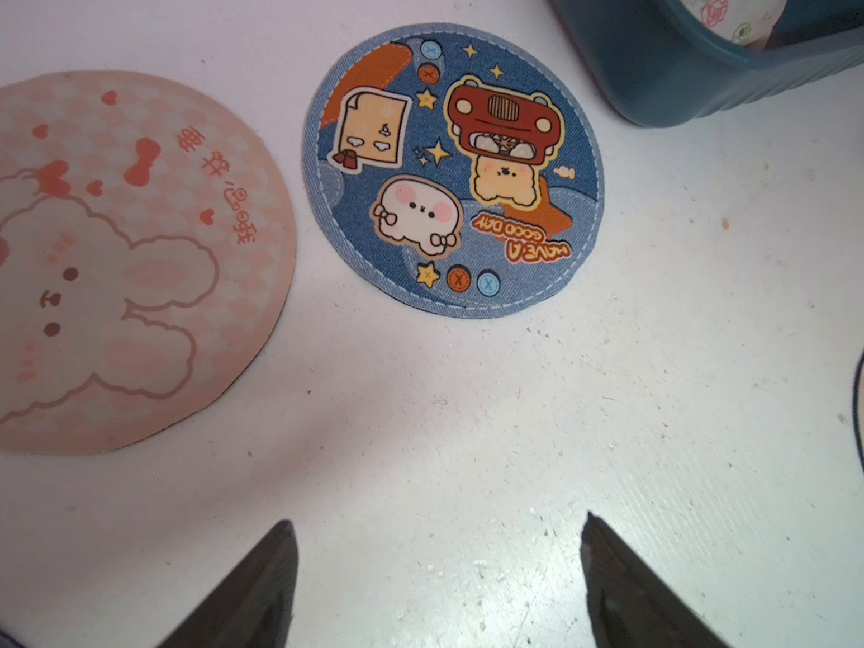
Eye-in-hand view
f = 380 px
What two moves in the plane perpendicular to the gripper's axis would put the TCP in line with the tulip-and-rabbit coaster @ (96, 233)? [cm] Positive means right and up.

(-16.4, 4.5)

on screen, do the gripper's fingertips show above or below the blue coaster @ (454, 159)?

below

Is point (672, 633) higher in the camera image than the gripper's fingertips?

no

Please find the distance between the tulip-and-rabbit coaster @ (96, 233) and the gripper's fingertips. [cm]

20.7

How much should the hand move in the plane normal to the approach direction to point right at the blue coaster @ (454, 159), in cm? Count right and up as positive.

(1.2, 7.1)

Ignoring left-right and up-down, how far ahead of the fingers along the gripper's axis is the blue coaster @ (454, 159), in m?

0.181

